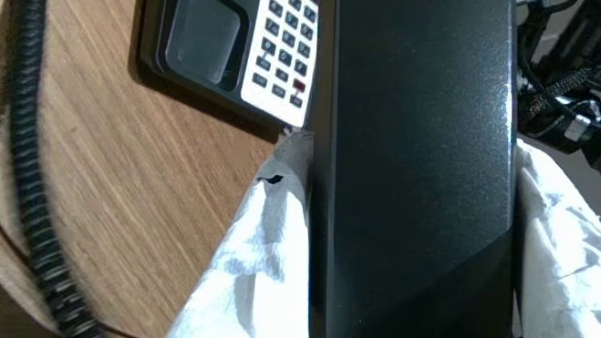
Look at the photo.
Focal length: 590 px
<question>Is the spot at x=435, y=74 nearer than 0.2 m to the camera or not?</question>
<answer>yes</answer>
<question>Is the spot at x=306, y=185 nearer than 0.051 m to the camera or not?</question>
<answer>no</answer>
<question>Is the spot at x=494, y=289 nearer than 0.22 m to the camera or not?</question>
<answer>yes</answer>
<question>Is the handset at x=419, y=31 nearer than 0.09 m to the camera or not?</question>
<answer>no</answer>
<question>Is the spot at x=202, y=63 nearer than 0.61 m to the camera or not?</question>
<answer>yes</answer>
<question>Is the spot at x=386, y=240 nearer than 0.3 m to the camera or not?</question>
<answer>yes</answer>
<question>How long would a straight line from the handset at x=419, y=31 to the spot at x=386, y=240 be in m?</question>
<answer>0.043 m</answer>
